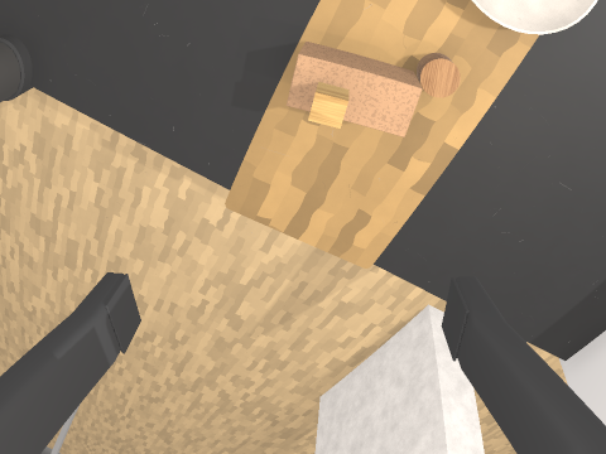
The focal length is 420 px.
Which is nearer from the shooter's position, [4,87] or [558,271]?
[4,87]

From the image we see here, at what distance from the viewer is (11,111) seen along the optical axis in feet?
3.952

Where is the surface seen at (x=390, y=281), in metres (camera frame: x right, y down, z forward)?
(0.310, 0.195, 1.457)

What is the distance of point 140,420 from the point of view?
242.0cm

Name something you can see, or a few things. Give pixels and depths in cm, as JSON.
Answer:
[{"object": "block", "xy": [328, 105], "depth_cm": 34.7}, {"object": "cylinder", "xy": [438, 75], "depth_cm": 38.4}, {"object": "box", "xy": [366, 83], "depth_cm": 36.4}]

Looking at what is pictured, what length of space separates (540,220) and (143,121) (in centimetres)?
52.9

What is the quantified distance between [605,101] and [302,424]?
7.166 ft

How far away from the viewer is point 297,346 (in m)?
1.726

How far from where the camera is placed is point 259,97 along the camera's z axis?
1.482 feet

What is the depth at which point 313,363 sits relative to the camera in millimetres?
1790

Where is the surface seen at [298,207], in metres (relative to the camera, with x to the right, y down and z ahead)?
(-0.006, -0.025, 0.531)

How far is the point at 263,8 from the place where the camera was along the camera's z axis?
0.392m

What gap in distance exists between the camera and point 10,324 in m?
1.999

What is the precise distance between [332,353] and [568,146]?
1.461 metres

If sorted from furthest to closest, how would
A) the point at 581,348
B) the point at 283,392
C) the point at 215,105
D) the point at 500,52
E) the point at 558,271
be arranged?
1. the point at 283,392
2. the point at 581,348
3. the point at 558,271
4. the point at 215,105
5. the point at 500,52

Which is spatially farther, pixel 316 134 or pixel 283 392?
pixel 283 392

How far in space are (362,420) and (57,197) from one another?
144.7 cm

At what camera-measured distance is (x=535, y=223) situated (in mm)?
504
